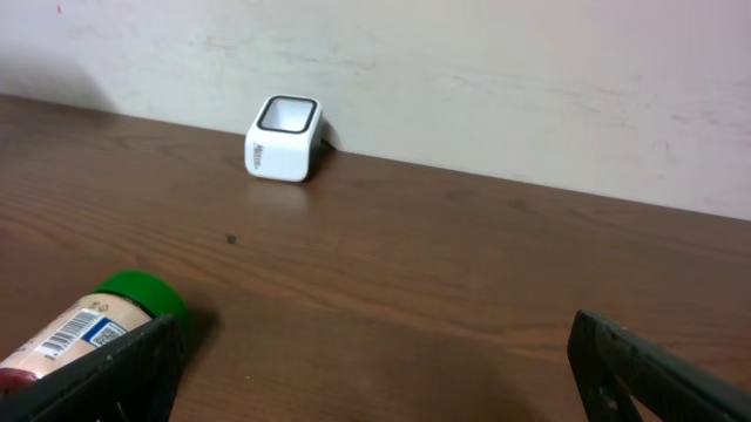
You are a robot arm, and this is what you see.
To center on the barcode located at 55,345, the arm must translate left.
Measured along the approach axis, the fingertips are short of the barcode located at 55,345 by 7.7 centimetres.
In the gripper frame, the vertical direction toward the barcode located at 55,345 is down.
